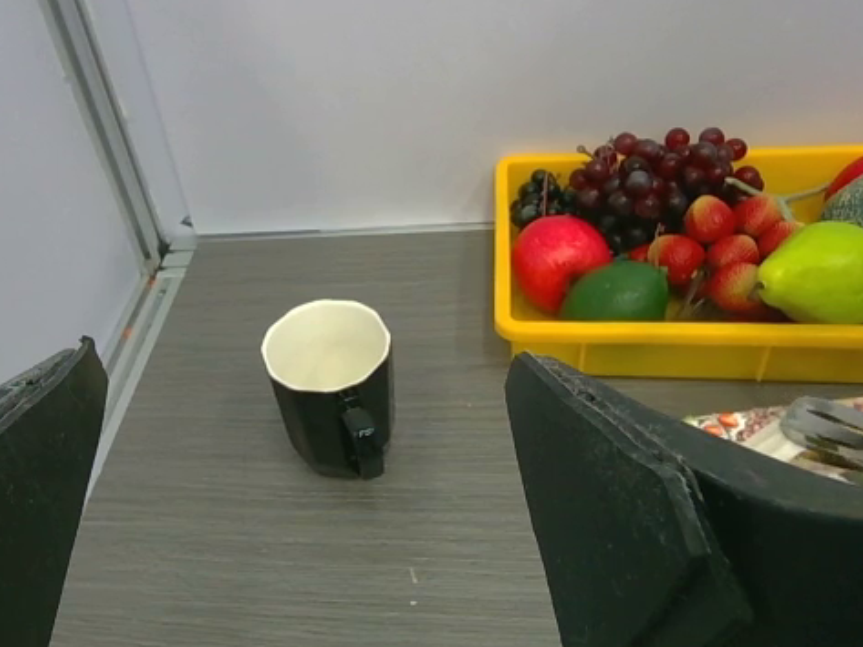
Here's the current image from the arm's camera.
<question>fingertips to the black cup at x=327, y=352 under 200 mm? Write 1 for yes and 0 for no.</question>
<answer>0</answer>
